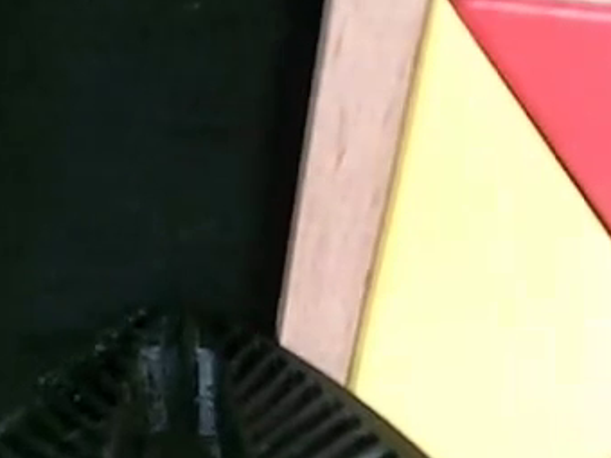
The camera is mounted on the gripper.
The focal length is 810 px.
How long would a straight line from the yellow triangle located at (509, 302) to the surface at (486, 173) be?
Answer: roughly 21 mm
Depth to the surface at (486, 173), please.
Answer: roughly 109 mm
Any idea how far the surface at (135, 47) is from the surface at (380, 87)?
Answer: roughly 31 mm
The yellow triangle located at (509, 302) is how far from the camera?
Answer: roughly 120 mm
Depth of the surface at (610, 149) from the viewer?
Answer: roughly 109 mm
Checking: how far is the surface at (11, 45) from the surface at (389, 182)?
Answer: roughly 52 mm
